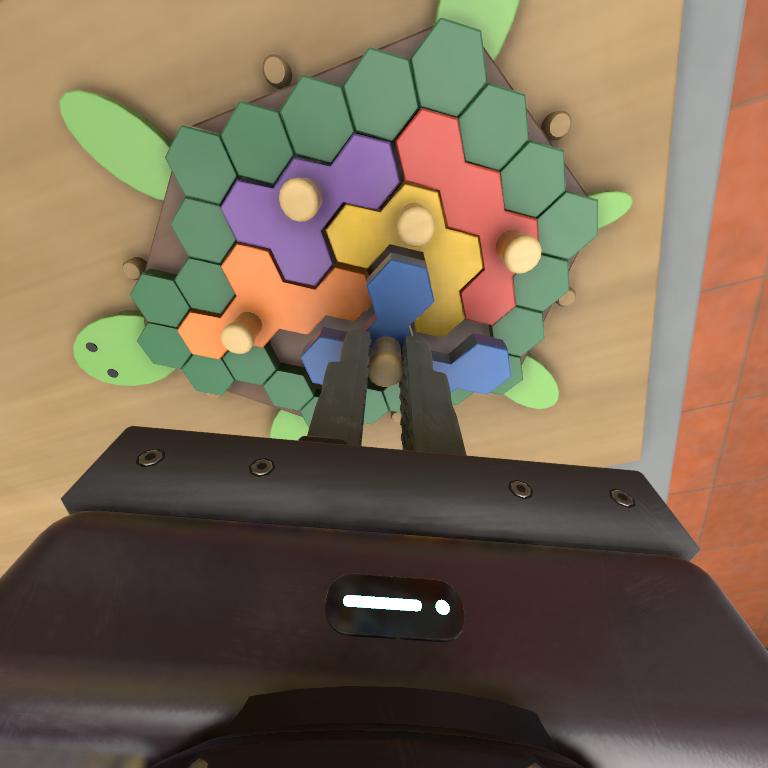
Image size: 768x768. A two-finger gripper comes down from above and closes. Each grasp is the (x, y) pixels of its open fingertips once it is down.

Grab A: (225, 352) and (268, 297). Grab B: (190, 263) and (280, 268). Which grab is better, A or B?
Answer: A

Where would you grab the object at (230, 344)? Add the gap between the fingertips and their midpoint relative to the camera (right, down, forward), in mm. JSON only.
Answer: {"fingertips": [[215, 301], [276, 351]], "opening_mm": 37, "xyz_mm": [-68, -28, 183]}

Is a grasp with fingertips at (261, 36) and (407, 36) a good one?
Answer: No

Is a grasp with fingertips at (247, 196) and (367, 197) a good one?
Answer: Yes

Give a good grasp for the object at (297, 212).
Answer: [[286, 147], [325, 240]]

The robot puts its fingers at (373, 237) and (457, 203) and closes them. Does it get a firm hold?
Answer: Yes

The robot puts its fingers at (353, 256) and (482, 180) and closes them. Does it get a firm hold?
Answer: Yes

